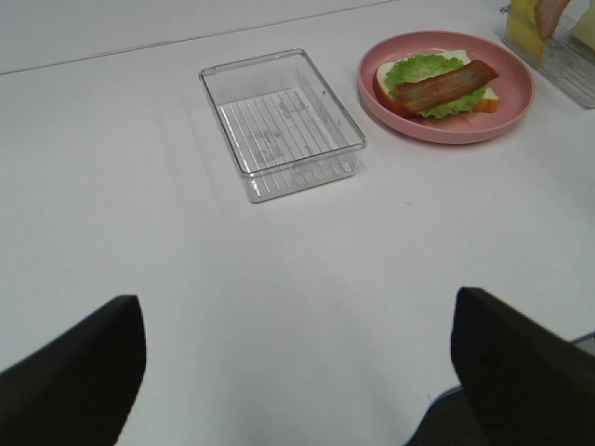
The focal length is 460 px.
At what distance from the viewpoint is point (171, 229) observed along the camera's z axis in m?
0.450

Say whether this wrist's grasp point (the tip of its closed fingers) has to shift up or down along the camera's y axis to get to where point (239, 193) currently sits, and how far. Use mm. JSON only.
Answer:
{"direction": "up", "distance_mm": 41}

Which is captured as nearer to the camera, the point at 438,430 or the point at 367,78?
the point at 438,430

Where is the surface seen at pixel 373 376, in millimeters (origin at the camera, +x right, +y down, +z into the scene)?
(60, 134, 355)

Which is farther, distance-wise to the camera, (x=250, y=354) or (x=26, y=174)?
(x=26, y=174)

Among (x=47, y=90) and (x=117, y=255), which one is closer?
(x=117, y=255)

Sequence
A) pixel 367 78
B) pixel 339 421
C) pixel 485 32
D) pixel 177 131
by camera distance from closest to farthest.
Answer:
1. pixel 339 421
2. pixel 177 131
3. pixel 367 78
4. pixel 485 32

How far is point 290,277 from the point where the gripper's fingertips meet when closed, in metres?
0.295

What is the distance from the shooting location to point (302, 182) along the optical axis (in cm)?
47.3

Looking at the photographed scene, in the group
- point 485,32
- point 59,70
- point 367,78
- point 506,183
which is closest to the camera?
point 506,183

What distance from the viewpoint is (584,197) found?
475 millimetres

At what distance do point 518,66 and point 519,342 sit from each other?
0.574 metres

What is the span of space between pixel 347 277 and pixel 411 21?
1.552ft

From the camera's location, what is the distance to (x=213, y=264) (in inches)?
16.66

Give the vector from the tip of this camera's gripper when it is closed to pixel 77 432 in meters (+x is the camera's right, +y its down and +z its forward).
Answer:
(-0.041, 0.011, -0.034)

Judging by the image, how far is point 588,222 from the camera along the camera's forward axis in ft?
1.486

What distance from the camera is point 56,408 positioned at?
79 mm

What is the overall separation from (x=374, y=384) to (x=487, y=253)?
0.169 metres

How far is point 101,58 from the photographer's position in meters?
0.648

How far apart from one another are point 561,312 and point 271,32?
20.94 inches

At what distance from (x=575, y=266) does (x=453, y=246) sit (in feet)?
0.350

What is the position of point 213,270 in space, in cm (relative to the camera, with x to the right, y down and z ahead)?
(-7.5, 6.2, 41.9)

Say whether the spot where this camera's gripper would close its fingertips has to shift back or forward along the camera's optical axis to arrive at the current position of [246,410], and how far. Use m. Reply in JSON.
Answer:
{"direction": "forward", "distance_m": 0.219}

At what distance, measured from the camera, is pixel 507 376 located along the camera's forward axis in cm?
9.5

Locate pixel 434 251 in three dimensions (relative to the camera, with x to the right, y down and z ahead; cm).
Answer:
(13.0, 4.6, 43.2)

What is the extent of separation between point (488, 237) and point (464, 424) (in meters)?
0.175

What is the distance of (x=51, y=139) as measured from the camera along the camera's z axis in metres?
0.537
